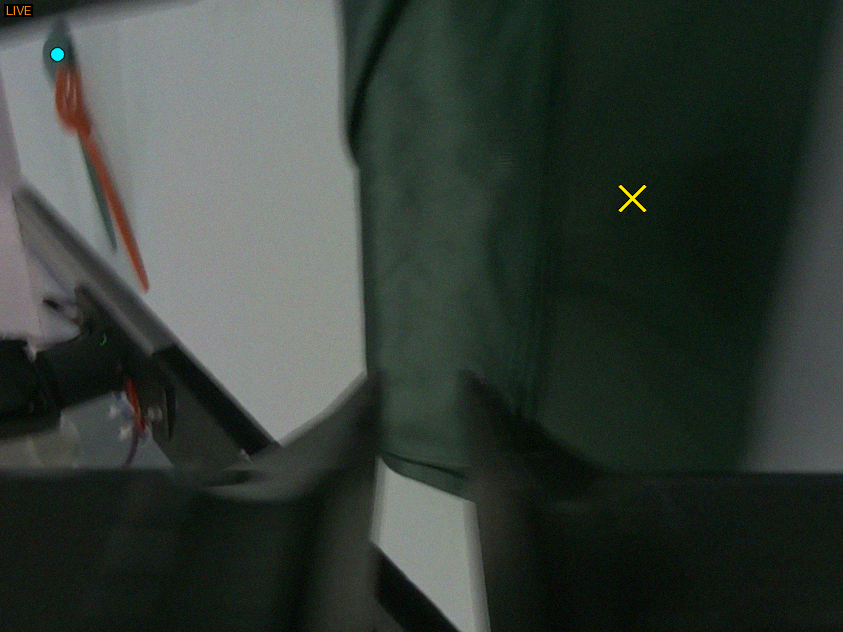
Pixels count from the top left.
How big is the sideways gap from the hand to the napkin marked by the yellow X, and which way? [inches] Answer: Close to 2.5 inches to the right.
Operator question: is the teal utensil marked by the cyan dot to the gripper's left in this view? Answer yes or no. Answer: yes
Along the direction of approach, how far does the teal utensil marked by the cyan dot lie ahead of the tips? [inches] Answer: Something like 13.0 inches.
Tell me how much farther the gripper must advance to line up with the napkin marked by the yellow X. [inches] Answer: I'd say 1.7 inches.
